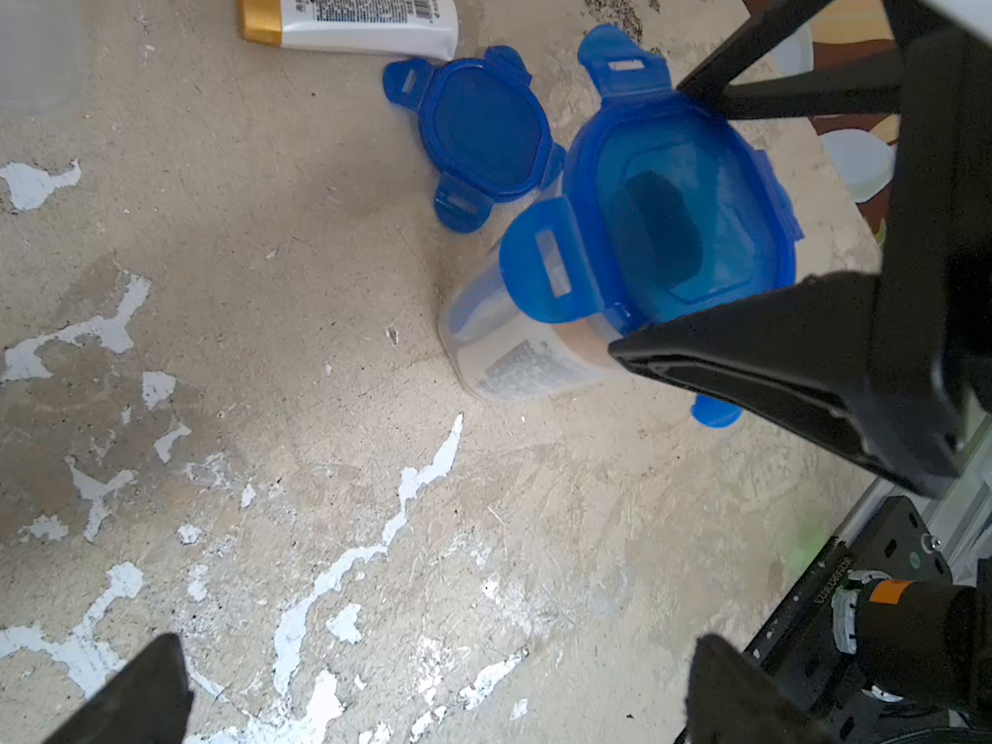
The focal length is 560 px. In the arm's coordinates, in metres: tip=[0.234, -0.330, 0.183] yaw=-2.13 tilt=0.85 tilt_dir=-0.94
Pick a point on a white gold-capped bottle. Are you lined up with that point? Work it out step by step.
White gold-capped bottle: at (344, 17)
Going straight down, the gripper lands at: (289, 591)
Offset right in the image: about 0.004 m
Offset up in the image: about 0.265 m
Image right, in the arm's axes = (cos(yaw), sin(yaw)) = (cos(-2.13), sin(-2.13)) = (-0.531, -0.848)
Image up, in the arm's axes = (-sin(yaw), cos(yaw)) = (0.848, -0.531)
Move = offset right * image right + offset up * image up = 0.004 * (-0.531, -0.848) + 0.265 * (0.848, -0.531) = (0.223, -0.144) m
New position = tip + move = (0.234, -0.330) + (0.223, -0.144) = (0.457, -0.474) m
Distance to move = sqrt(0.223^2 + (-0.144)^2) = 0.265 m
Lined up (within 0.02 m)? 0.265 >= 0.02, so no
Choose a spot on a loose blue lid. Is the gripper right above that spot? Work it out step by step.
Loose blue lid: at (474, 134)
Going straight down, the gripper lands at: (289, 591)
Offset right in the image: about 0.088 m
Offset up in the image: about 0.233 m
Image right, in the arm's axes = (cos(yaw), sin(yaw)) = (cos(-2.13), sin(-2.13)) = (-0.531, -0.848)
Image up, in the arm's axes = (-sin(yaw), cos(yaw)) = (0.848, -0.531)
Move = offset right * image right + offset up * image up = 0.088 * (-0.531, -0.848) + 0.233 * (0.848, -0.531) = (0.151, -0.198) m
New position = tip + move = (0.234, -0.330) + (0.151, -0.198) = (0.385, -0.528) m
Distance to move = sqrt(0.151^2 + (-0.198)^2) = 0.249 m
Lined up (within 0.02 m)? 0.249 >= 0.02, so no
